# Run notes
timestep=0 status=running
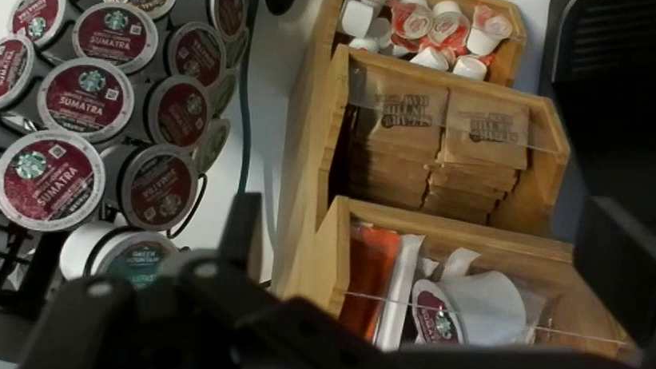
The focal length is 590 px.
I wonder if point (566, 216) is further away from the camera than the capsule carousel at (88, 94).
yes

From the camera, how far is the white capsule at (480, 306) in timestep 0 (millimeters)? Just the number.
316

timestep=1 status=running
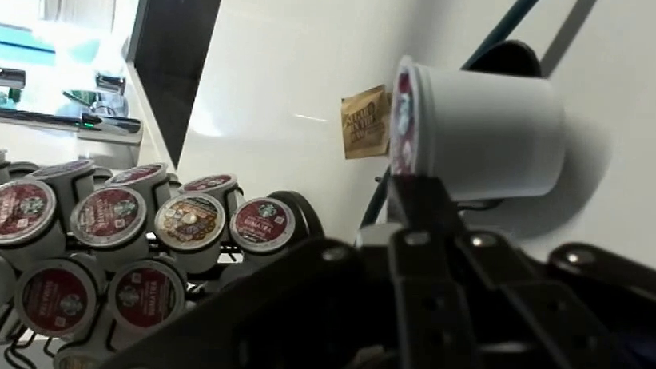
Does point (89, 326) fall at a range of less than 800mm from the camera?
yes

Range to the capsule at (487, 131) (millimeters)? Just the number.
177

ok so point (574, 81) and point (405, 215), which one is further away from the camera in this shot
point (574, 81)

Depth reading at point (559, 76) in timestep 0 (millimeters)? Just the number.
544

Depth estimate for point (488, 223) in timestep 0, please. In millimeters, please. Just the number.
483

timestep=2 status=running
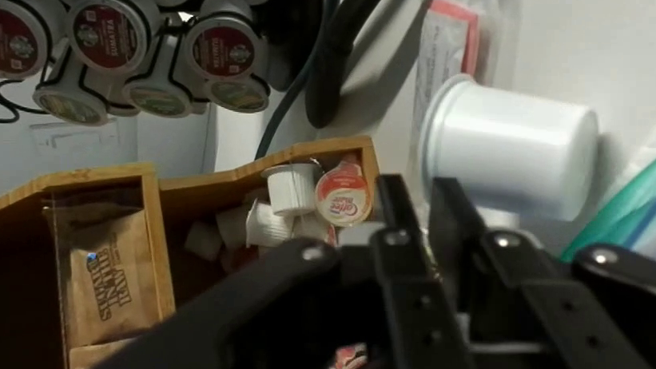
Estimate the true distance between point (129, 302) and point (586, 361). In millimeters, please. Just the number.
264

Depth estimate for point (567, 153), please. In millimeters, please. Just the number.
179

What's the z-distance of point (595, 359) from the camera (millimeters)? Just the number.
87

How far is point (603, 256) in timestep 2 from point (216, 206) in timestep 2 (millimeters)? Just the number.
313

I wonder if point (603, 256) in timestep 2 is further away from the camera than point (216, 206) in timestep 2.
no

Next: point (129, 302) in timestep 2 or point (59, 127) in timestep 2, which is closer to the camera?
point (129, 302) in timestep 2

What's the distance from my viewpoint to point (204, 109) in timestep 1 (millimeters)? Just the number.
804

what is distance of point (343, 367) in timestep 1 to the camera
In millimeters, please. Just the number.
124

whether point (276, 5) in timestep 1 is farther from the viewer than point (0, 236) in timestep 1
yes

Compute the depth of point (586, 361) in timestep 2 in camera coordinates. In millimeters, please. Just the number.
87

